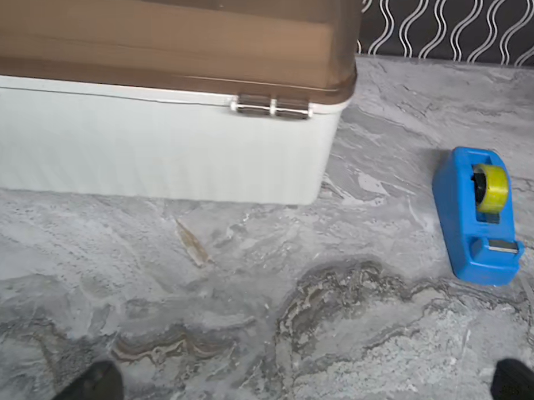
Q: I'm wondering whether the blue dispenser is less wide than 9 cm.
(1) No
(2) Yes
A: 2
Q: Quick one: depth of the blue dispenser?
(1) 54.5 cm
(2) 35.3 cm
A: 2
